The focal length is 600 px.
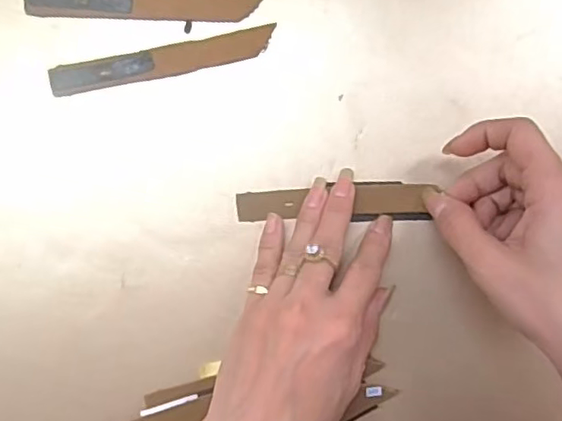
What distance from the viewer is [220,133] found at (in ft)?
1.11

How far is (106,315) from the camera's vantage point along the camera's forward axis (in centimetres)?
33.6

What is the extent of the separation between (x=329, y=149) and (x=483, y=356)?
0.497 feet

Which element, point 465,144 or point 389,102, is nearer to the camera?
point 465,144

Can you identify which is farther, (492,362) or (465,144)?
(492,362)

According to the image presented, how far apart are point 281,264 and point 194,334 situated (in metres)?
0.06

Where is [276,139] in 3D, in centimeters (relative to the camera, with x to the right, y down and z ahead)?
(-0.2, -4.0, 33.9)

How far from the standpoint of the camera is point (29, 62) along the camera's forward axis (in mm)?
335

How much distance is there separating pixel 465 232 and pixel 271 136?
120 mm

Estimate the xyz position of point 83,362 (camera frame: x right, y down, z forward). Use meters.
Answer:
(-0.106, 0.082, 0.335)

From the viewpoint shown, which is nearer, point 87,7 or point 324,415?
point 324,415

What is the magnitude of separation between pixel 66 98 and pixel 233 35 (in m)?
0.10

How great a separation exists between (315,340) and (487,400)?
0.13m

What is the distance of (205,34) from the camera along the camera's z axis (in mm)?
339

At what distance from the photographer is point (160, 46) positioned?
1.100ft

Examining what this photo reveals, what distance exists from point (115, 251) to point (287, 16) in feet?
0.53

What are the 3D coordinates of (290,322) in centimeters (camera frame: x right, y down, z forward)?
(0.5, 5.3, 28.1)

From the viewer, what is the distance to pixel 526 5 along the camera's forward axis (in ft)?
1.12

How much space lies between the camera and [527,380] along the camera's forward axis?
0.34 meters

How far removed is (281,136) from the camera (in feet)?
1.11

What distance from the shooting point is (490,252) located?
282 mm
